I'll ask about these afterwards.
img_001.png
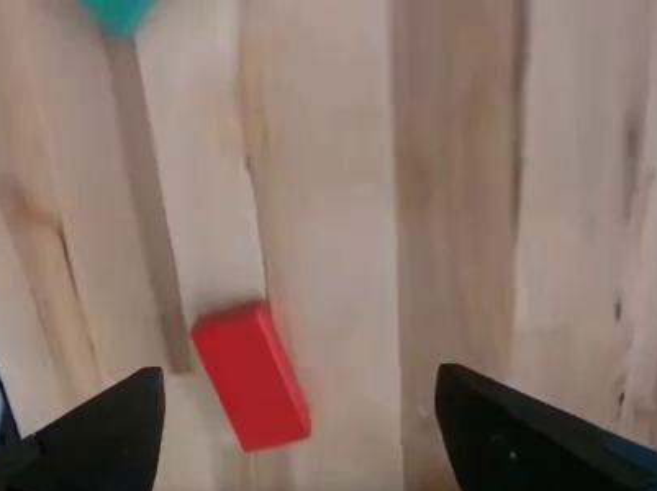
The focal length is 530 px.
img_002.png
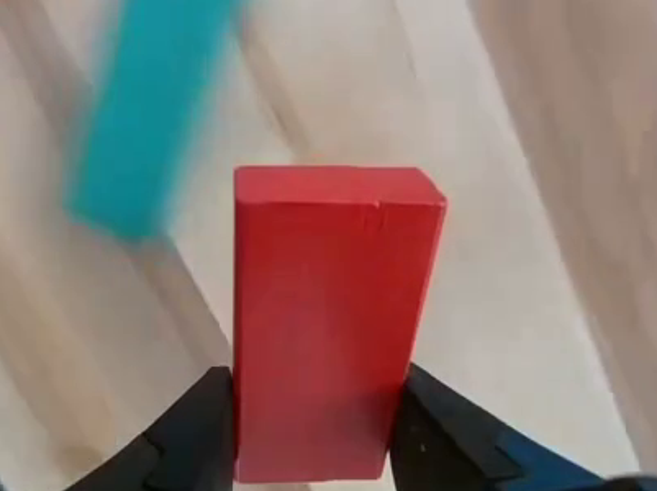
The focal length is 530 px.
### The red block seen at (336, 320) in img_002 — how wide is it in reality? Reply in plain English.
2.9 cm

